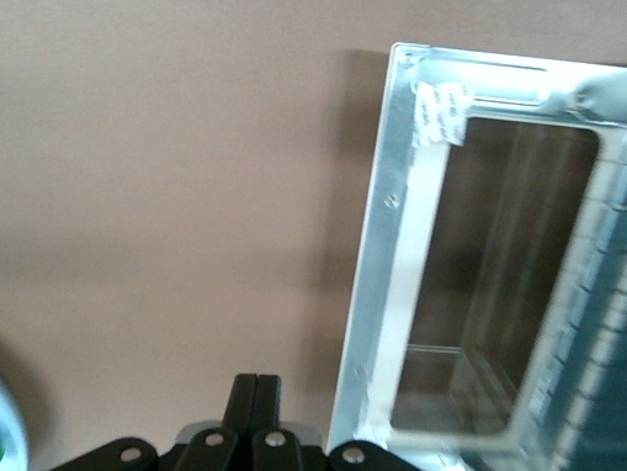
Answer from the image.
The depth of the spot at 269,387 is 137 mm.
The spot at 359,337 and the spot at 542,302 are 149 mm apart.
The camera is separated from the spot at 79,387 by 346 mm.
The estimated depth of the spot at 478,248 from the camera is 337 mm.
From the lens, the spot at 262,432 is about 111 mm away.
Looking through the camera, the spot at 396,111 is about 261 mm away.
